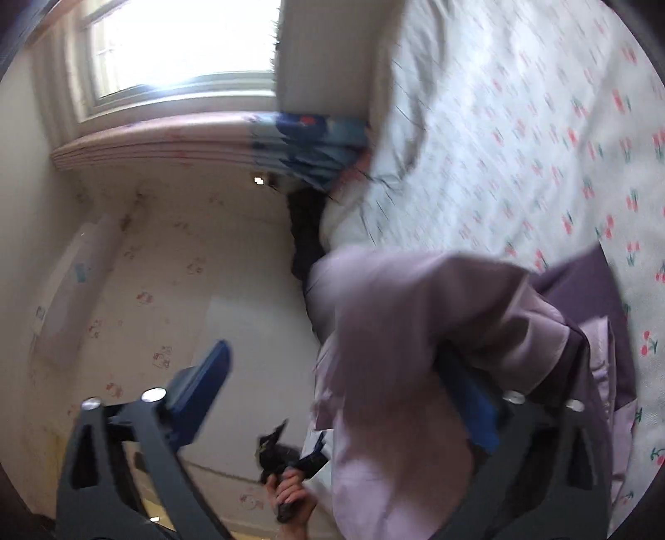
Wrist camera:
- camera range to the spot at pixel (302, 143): 853mm
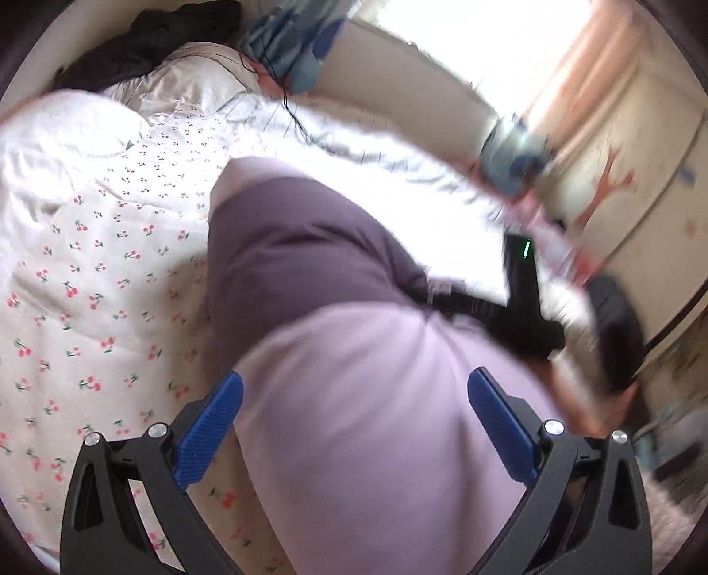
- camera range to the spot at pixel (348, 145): 741mm
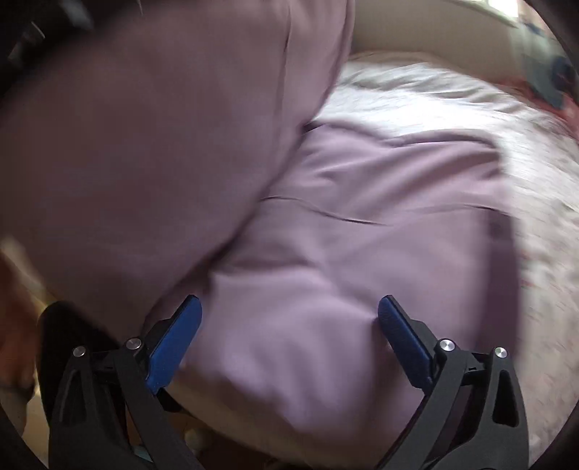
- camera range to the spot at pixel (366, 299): 132mm
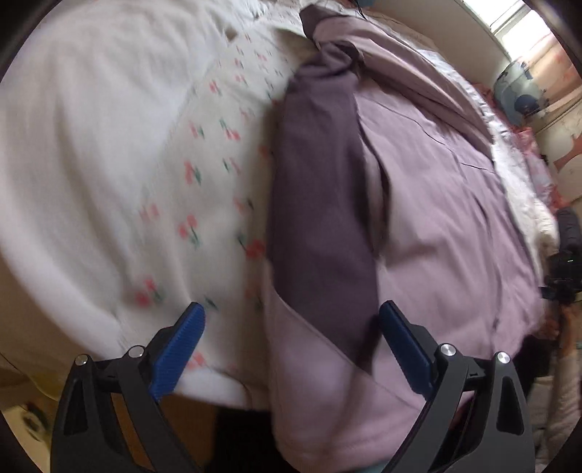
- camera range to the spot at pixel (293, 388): 91mm
